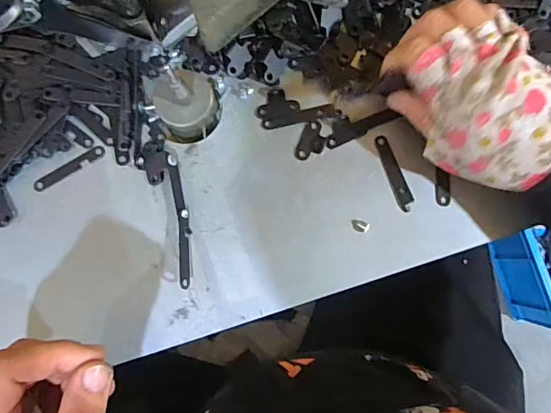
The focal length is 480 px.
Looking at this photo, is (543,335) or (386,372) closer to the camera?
(386,372)

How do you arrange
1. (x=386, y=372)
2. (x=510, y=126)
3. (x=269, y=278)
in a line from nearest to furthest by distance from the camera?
1. (x=510, y=126)
2. (x=269, y=278)
3. (x=386, y=372)

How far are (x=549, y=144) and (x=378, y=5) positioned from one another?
0.149 meters

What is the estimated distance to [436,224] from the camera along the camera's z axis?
1.039 feet

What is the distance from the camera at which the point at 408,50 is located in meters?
0.277

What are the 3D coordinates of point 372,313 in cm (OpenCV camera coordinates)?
(10.2, 11.2, 50.3)

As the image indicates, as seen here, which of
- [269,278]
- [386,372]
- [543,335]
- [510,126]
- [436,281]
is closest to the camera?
[510,126]

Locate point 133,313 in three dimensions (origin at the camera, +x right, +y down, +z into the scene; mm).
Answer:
(-94, 70, 316)

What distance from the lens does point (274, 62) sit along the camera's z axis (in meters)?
0.325

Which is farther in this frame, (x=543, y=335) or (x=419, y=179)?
(x=543, y=335)

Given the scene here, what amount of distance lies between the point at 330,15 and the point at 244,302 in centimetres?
20.4

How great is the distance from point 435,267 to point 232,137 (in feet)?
0.925

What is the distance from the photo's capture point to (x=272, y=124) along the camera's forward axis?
0.326m

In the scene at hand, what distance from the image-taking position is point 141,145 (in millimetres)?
321

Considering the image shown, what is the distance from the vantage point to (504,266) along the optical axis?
1.107 m

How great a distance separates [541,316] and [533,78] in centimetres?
96.2

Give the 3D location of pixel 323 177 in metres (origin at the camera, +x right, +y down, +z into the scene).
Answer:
(0.033, -0.020, 0.322)

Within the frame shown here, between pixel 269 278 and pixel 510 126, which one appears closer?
pixel 510 126

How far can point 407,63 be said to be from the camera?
0.277 metres

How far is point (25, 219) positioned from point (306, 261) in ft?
0.625

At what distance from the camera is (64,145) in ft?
1.056

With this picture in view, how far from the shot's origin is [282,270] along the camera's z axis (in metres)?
0.315

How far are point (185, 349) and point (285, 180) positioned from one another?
0.392 m
